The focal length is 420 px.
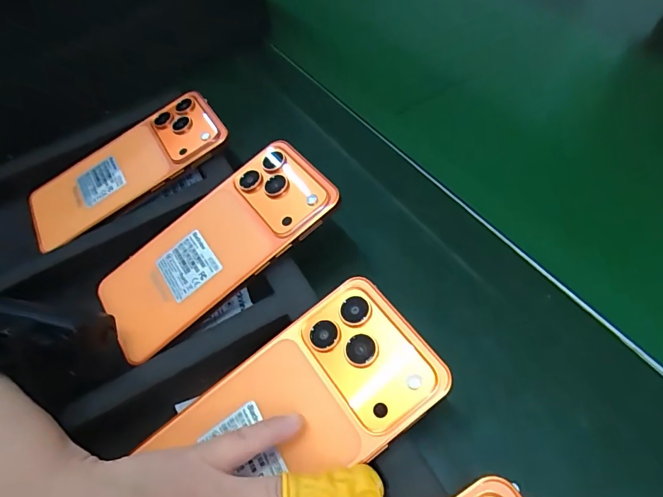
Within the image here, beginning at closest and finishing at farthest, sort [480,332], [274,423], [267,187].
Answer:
[274,423] < [480,332] < [267,187]

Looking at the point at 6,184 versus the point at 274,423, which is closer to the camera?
the point at 274,423

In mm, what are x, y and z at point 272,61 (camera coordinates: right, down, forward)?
(-63, -198, 445)

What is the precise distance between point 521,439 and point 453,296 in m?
0.087

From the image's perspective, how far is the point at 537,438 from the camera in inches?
8.90

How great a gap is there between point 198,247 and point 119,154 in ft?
0.427

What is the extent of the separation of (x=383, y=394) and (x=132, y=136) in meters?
0.288

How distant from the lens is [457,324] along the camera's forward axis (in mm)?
258

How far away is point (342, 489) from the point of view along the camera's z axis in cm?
17.5

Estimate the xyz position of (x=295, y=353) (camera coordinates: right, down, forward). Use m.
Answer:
(-0.019, 0.055, 0.219)

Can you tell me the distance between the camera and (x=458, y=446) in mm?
226

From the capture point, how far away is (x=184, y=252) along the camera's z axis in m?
0.273

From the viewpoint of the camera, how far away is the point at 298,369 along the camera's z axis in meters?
0.215

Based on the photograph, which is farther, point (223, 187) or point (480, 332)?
point (223, 187)

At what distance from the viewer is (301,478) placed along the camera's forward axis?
0.175m

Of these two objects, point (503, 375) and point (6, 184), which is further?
point (6, 184)

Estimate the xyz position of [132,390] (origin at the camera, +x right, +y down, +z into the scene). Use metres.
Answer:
(-0.109, 0.077, 0.225)

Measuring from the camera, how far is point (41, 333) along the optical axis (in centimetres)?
20.6

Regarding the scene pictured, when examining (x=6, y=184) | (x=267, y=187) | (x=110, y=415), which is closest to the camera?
(x=110, y=415)

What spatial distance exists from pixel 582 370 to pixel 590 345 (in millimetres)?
18

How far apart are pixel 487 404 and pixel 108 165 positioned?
321 mm

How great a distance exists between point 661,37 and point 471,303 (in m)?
0.555

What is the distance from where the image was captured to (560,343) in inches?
9.63
